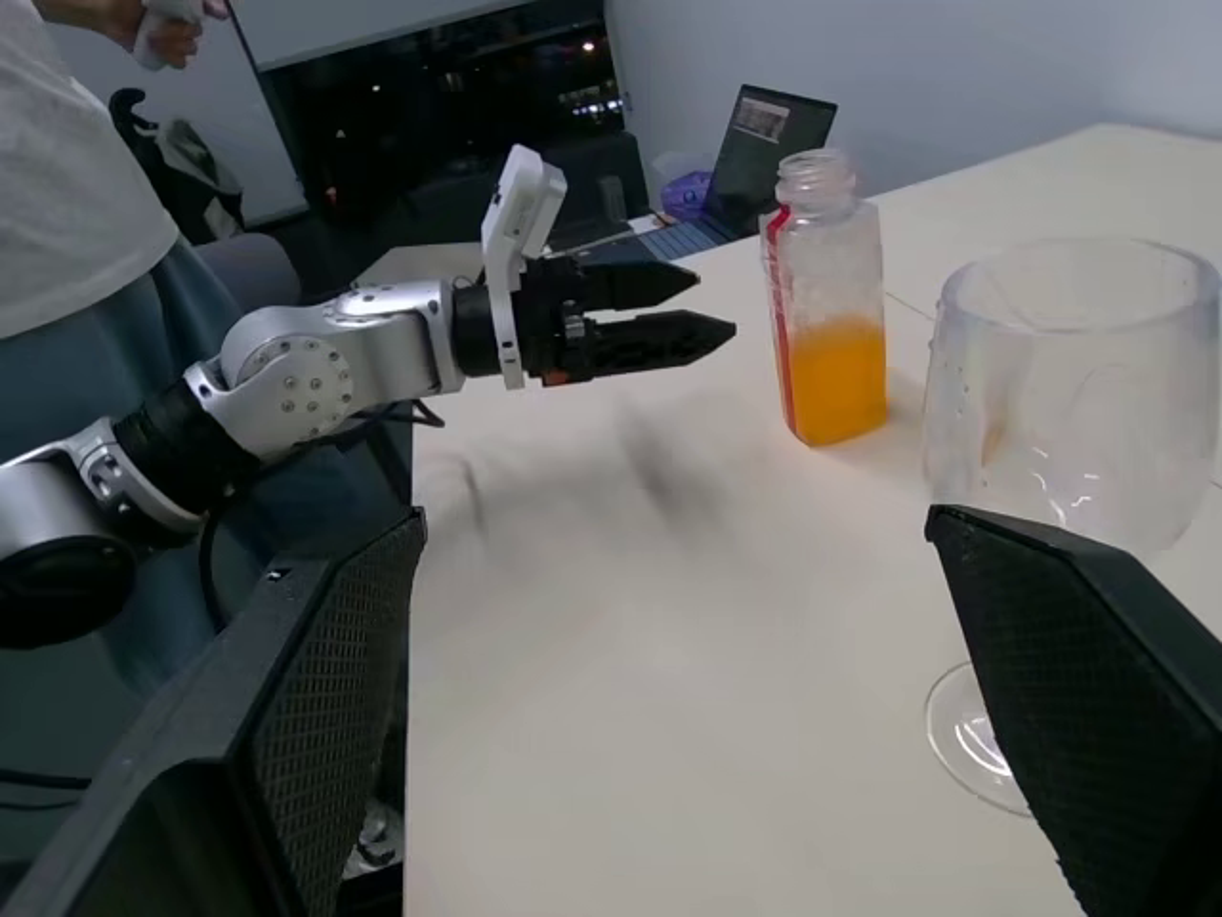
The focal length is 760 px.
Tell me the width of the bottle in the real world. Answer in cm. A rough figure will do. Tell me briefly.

A grasp on the bottle requires a jaw opening of about 6cm.

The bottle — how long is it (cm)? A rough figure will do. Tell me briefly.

At full length, the bottle measures close to 16cm.

